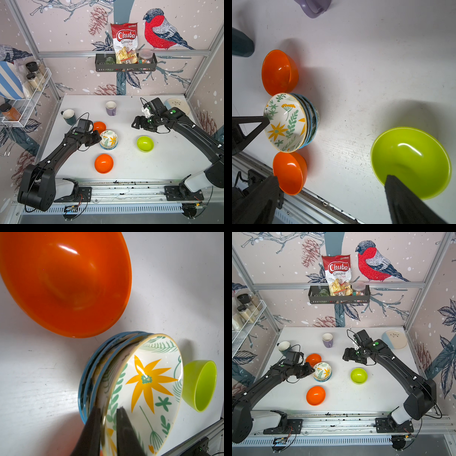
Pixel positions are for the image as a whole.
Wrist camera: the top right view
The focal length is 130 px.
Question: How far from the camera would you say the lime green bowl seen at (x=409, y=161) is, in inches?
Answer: About 9.9 inches.

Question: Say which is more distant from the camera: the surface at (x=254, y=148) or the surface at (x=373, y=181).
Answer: The surface at (x=254, y=148).

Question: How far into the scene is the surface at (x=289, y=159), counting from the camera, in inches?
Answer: About 13.7 inches.

